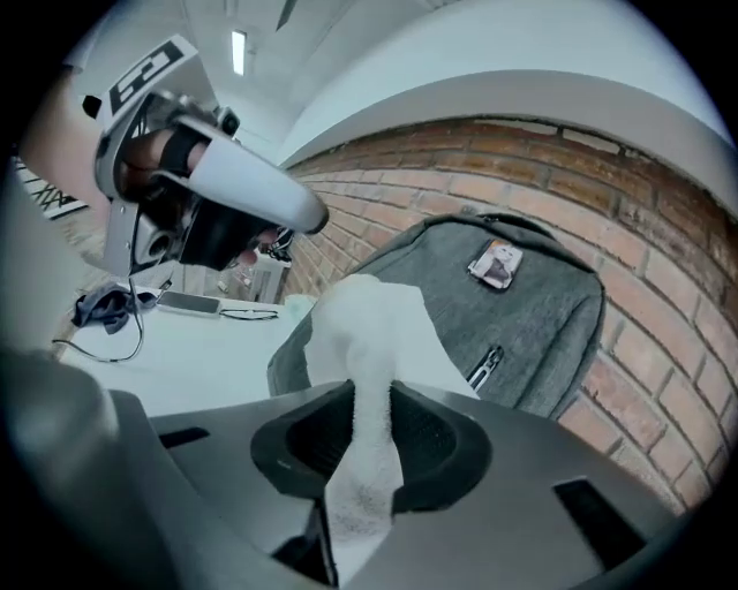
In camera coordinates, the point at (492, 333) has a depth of 118 mm.
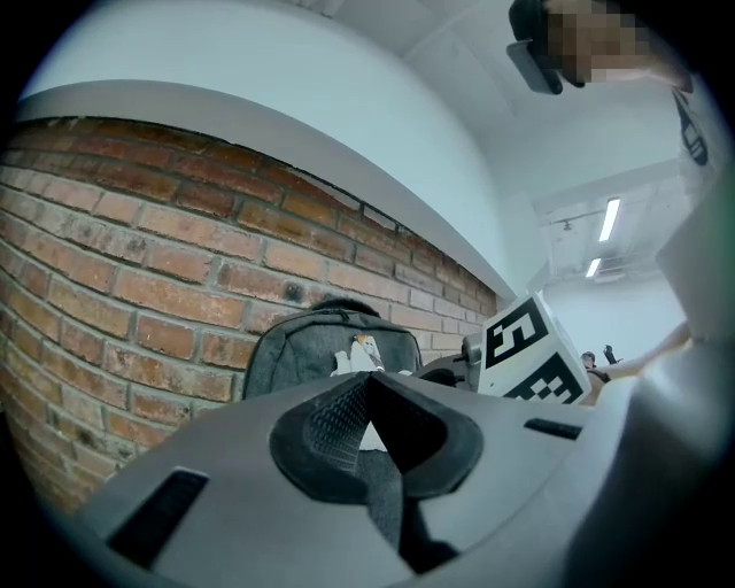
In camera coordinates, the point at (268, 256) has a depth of 273 mm.
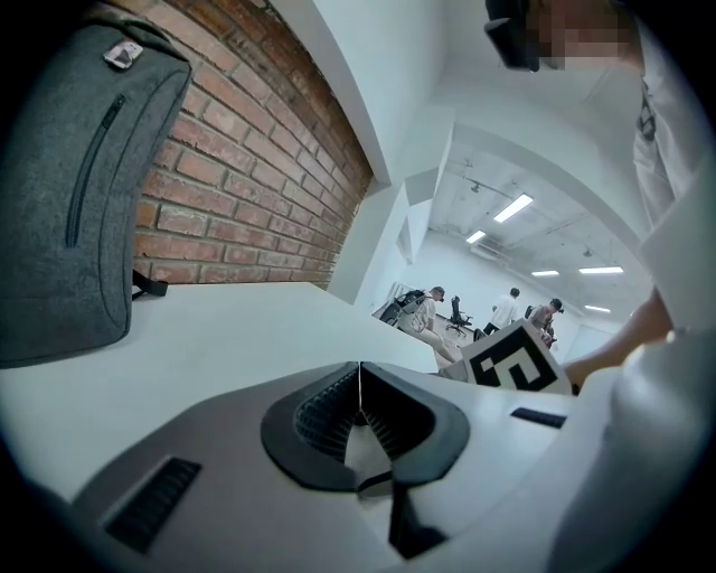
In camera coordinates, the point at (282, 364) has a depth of 245 mm.
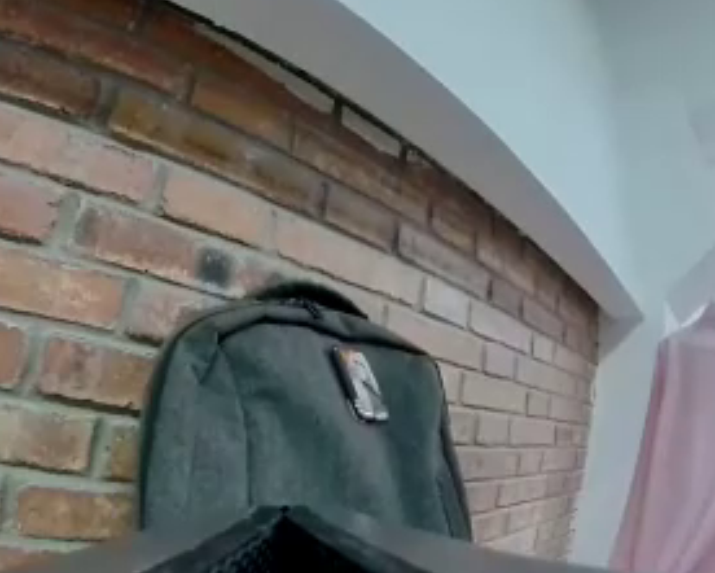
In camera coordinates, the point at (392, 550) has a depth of 78 mm.
